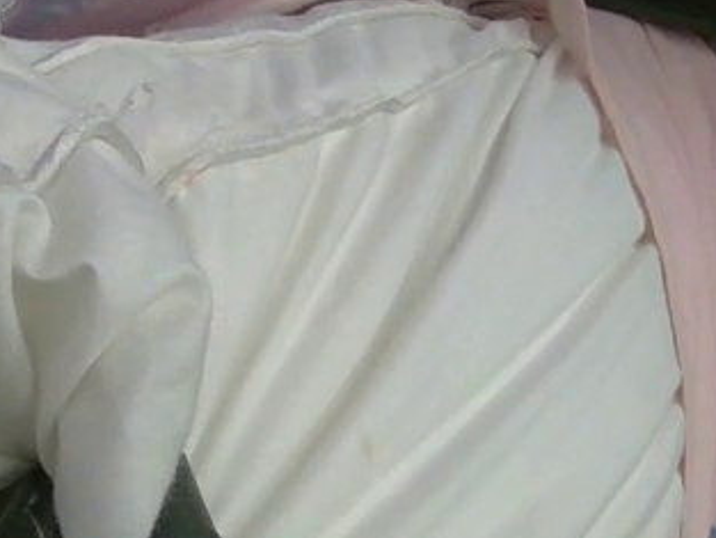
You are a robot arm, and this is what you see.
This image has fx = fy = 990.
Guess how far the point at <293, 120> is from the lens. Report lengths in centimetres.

22.1cm

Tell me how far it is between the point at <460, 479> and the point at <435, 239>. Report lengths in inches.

2.2in

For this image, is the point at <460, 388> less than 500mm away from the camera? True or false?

True

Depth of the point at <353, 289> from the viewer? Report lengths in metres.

0.208m

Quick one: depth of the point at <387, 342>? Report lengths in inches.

8.3in

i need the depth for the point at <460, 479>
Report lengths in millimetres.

214mm

